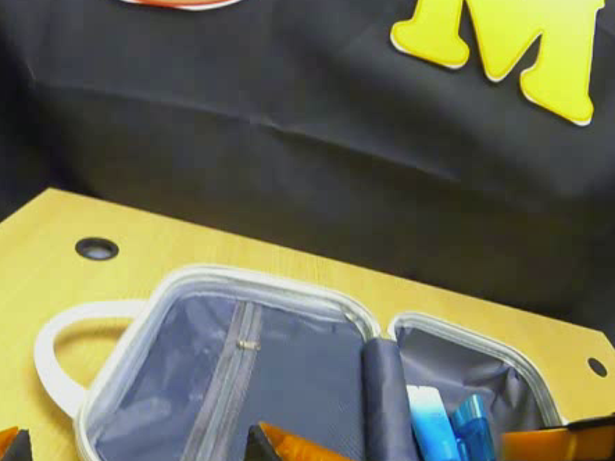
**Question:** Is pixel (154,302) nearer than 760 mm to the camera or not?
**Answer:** Yes.

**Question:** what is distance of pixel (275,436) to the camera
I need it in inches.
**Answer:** About 5.3 in.

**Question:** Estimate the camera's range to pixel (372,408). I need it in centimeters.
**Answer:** About 31.1 cm.

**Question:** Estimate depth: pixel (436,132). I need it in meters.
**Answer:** About 0.586 m.

